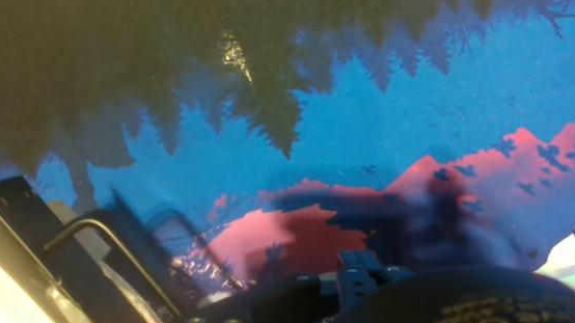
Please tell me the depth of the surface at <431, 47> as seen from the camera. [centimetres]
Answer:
About 36.1 centimetres
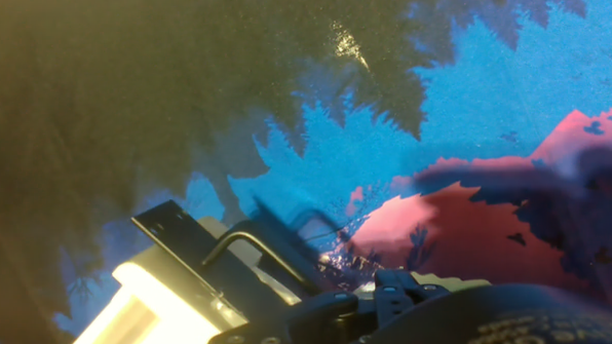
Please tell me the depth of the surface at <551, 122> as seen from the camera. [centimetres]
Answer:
About 32.8 centimetres
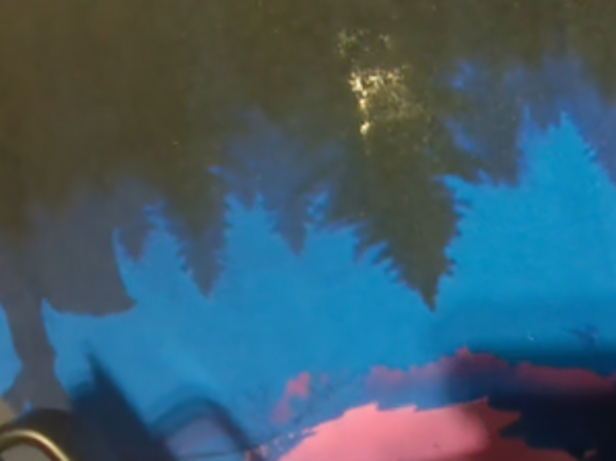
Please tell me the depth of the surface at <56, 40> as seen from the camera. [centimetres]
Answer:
About 38.7 centimetres
